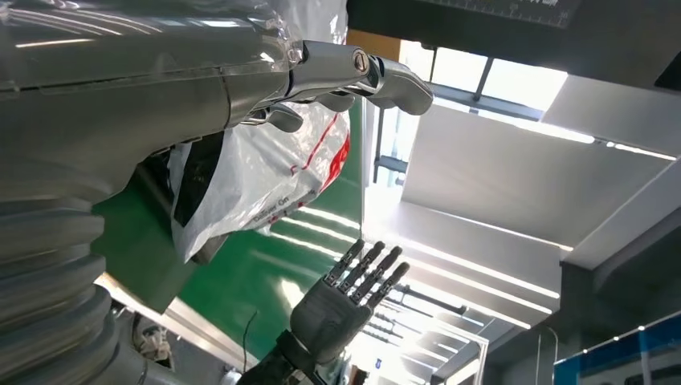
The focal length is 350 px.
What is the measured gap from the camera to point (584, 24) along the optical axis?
0.321m

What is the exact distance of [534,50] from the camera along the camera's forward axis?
0.355 metres

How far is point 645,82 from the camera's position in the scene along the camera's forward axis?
1.108 feet

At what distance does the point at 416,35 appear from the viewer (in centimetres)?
39.8

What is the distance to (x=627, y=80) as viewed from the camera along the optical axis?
0.341 meters

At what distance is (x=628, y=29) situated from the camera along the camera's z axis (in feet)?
1.020

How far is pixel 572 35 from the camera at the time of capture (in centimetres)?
33.0

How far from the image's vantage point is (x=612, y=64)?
33.6 cm

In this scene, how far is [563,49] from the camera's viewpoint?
34.3 centimetres
